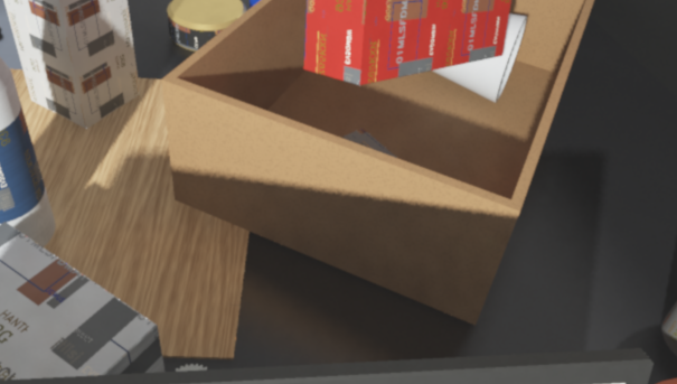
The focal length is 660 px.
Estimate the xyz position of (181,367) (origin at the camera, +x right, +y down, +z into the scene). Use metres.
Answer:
(-0.097, 0.109, 0.416)

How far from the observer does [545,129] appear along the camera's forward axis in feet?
1.513

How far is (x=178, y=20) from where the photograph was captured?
27.11 inches

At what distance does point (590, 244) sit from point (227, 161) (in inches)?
12.21

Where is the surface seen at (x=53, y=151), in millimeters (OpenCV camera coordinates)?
(-247, -35, 574)

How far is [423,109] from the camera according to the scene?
0.662 metres

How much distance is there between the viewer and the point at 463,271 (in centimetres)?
45.3

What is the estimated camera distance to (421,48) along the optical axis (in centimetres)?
50.7

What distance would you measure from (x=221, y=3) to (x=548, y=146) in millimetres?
381

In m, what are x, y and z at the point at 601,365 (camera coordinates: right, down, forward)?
(0.090, 0.059, 0.226)

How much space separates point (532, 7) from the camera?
69.9 cm

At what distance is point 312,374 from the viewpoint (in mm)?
214

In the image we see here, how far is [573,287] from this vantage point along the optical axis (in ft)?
1.704

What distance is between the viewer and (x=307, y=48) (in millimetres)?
495
